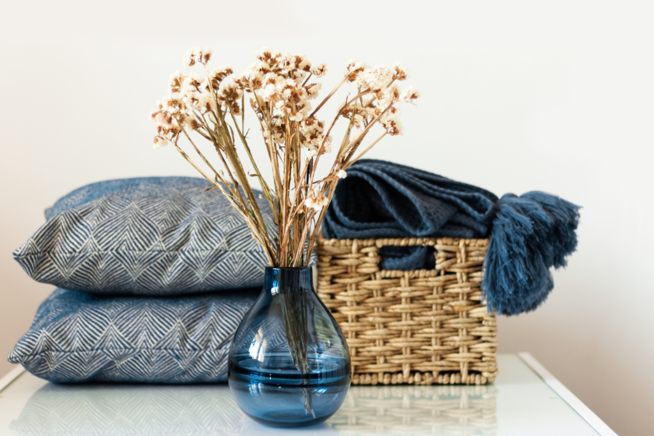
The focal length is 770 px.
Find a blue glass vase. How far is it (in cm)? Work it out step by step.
Position in the image: (283, 357)
Opposite edges: (287, 268), (291, 426)
Span in the image = sqrt((291 - 287)^2 + (426 - 268)^2) = 158 px
True span: about 19.0 cm
Depth = focal length * true span / span in the image = 770 * 19.0 / 158 = 92.6 cm
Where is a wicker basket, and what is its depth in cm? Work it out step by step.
Position in the image: (411, 312)
Opposite edges: (319, 267), (495, 353)
Span in the image = sqrt((495 - 319)^2 + (353 - 267)^2) = 196 px
True span: about 28.9 cm
Depth = focal length * true span / span in the image = 770 * 28.9 / 196 = 113.5 cm
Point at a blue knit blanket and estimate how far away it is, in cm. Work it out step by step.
Position in the image: (458, 216)
Opposite edges: (334, 193), (566, 255)
Span in the image = sqrt((566 - 334)^2 + (255 - 193)^2) = 240 px
True span: about 34.6 cm
Depth = focal length * true span / span in the image = 770 * 34.6 / 240 = 111.0 cm
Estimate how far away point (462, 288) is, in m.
1.132
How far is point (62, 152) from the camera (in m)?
1.490
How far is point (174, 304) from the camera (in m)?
1.134
